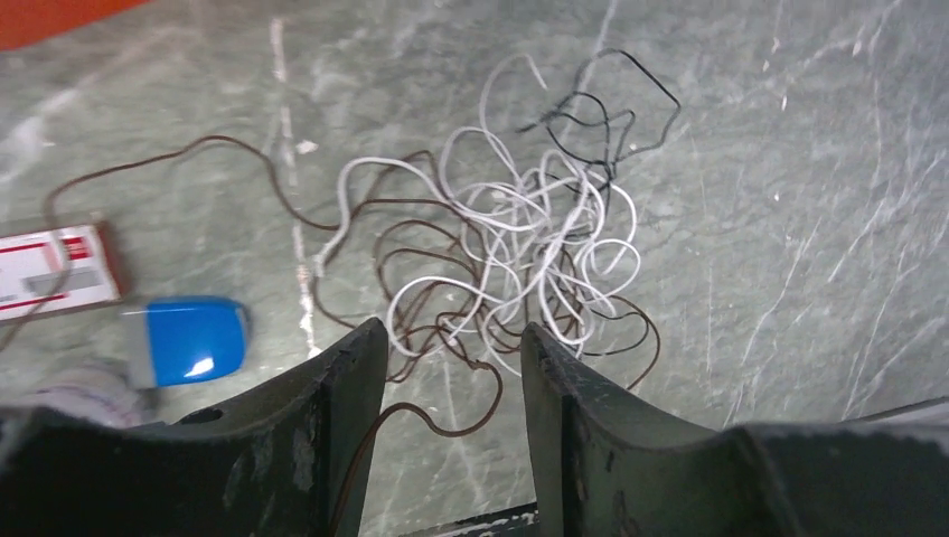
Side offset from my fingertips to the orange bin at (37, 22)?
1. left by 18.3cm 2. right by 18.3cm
1. left by 18.3cm
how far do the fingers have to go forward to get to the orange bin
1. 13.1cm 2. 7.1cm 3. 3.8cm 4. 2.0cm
1. 13.1cm
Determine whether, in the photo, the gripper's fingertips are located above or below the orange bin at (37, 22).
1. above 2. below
2. below
